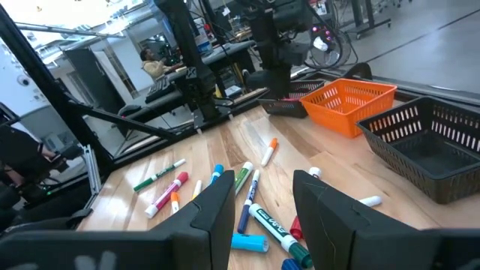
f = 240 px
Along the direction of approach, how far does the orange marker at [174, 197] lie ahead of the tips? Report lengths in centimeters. 29.2 centimeters from the fingertips.
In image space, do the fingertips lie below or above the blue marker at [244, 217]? The fingertips appear above the blue marker at [244, 217] in the photo.
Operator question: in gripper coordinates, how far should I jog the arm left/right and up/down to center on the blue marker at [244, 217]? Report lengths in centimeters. The in-plane displacement from the gripper axis to the blue marker at [244, 217] amounts to 0.7 centimeters left and 17.2 centimeters down.
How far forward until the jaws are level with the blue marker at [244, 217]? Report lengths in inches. Around 7.3 inches forward.
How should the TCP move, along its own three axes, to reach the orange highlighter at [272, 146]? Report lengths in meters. In the end effector's frame, the offset from the fingertips to the orange highlighter at [272, 146] is 0.052 meters right, 0.137 meters down and 0.356 meters forward.
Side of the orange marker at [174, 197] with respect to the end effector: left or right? For the orange marker at [174, 197], it's left.
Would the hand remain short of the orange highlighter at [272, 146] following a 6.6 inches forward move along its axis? Yep.
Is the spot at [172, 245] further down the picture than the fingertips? Yep.
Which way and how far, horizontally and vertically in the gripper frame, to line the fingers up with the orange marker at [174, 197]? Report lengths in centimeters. The alignment correction needed for the orange marker at [174, 197] in gripper coordinates is 13.7 centimeters left and 21.5 centimeters down.
